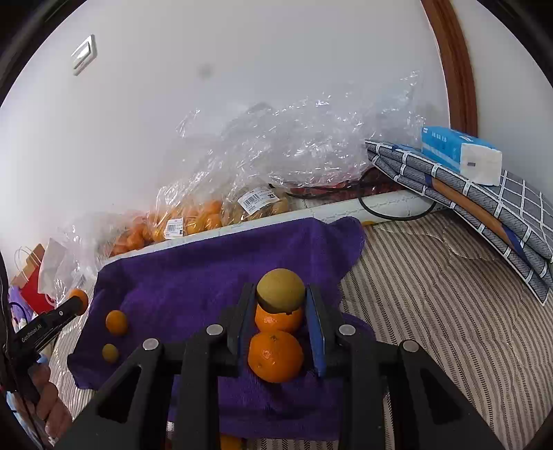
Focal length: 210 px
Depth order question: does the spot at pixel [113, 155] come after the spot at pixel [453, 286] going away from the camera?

Yes.

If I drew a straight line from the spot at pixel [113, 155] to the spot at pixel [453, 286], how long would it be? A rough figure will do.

0.63 meters.

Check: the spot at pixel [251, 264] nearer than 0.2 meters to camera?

No.

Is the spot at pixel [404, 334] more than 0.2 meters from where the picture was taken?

No.

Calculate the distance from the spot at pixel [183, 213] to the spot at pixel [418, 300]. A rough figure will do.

0.37 meters.

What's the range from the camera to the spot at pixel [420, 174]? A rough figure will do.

0.20 meters.

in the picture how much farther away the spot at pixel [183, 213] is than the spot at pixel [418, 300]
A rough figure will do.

0.19 meters.

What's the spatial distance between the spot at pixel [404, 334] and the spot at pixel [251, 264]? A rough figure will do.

0.18 meters.

